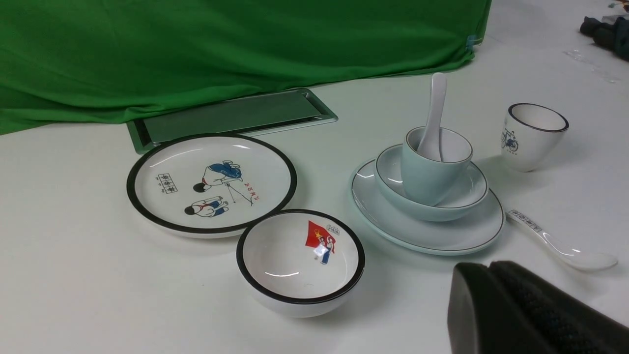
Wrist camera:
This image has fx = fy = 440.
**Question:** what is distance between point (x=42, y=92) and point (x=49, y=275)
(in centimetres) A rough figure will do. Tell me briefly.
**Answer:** Between point (x=42, y=92) and point (x=49, y=275), the distance is 30 centimetres.

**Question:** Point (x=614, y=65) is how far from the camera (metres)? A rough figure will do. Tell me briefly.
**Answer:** The depth of point (x=614, y=65) is 1.01 metres.

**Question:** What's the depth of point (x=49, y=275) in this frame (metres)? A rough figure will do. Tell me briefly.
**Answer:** In camera coordinates, point (x=49, y=275) has a depth of 0.41 metres.

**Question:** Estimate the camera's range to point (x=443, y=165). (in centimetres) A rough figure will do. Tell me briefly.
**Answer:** Point (x=443, y=165) lies at roughly 46 centimetres from the camera.

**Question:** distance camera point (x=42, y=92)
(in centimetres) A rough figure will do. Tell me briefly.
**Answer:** Point (x=42, y=92) appears at a camera distance of 59 centimetres.

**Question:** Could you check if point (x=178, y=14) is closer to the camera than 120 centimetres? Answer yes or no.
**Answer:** yes

